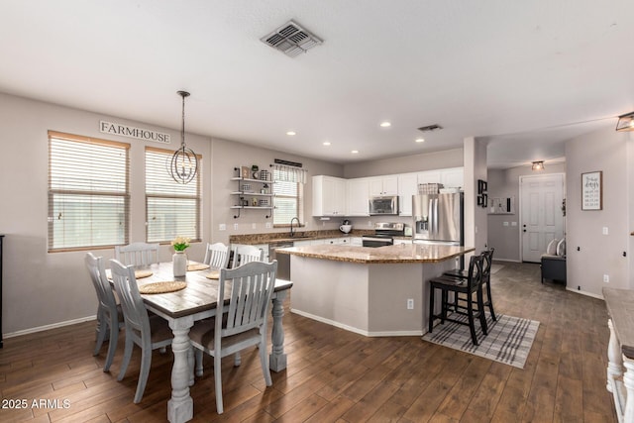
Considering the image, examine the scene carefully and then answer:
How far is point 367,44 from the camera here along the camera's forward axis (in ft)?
7.56

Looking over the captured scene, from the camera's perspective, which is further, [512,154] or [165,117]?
[512,154]

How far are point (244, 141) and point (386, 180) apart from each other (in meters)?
3.18

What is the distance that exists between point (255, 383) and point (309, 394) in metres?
0.46

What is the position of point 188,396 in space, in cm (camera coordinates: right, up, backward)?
(-85, -123, -200)

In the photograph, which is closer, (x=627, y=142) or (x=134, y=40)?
(x=134, y=40)

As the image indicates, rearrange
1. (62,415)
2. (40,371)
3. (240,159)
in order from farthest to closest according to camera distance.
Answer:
(240,159) → (40,371) → (62,415)

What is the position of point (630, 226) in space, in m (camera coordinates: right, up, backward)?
(4.49, -0.21, -4.30)

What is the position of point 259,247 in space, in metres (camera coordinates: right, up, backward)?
(-1.01, -0.62, -5.25)

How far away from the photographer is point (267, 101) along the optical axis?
3.49 m

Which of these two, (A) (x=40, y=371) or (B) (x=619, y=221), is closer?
(A) (x=40, y=371)

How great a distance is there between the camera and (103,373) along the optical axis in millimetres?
2525

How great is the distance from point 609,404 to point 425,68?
2.90 metres

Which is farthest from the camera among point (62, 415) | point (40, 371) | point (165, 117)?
point (165, 117)

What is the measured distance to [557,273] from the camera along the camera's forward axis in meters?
5.60

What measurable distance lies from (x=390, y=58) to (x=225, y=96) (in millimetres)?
1837

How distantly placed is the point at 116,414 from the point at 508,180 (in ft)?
31.0

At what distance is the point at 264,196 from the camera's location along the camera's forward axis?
585 cm

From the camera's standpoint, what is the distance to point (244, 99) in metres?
3.44

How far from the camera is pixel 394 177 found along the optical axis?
21.4ft

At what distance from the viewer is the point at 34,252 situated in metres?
3.45

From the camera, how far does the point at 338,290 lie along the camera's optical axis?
359 centimetres

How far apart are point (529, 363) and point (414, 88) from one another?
2814mm
